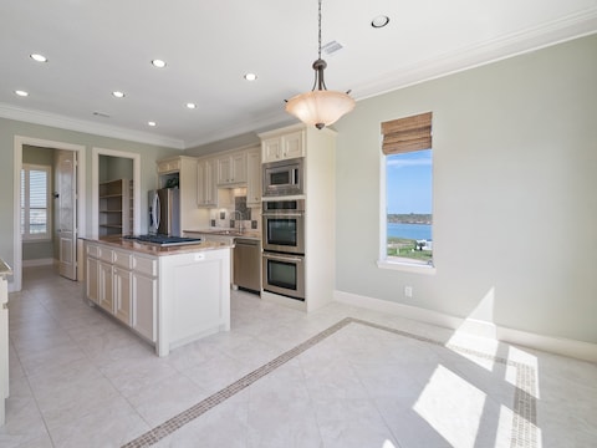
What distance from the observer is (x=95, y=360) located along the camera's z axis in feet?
7.69

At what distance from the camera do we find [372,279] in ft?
12.4

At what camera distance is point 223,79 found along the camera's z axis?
3434 millimetres

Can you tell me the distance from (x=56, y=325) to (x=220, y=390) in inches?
90.5

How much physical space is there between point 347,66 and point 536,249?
248 cm

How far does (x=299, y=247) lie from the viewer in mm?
3773

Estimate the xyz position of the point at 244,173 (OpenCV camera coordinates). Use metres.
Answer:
(-0.90, -0.82, 4.79)

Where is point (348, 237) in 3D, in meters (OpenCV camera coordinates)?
(0.63, 0.17, 3.97)

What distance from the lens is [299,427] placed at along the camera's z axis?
1692 millimetres

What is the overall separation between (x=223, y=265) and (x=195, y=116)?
2.92m

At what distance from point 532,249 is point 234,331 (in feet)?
9.40

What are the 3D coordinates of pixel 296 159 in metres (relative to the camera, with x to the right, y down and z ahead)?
(-0.04, -0.80, 3.73)

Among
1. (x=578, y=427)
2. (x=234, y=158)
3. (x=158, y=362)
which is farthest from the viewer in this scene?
(x=234, y=158)

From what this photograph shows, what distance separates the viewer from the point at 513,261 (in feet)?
9.47

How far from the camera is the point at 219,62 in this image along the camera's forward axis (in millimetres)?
3068

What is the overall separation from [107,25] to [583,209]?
4206 mm

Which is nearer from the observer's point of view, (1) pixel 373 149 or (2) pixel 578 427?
(2) pixel 578 427

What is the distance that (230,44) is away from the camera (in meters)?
2.73

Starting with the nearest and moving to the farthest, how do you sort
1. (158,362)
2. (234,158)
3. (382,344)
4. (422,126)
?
1. (158,362)
2. (382,344)
3. (422,126)
4. (234,158)

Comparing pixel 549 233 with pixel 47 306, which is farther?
pixel 47 306

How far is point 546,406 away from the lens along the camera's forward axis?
1983 millimetres

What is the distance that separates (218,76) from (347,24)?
1.60 meters

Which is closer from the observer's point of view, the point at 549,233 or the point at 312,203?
the point at 549,233
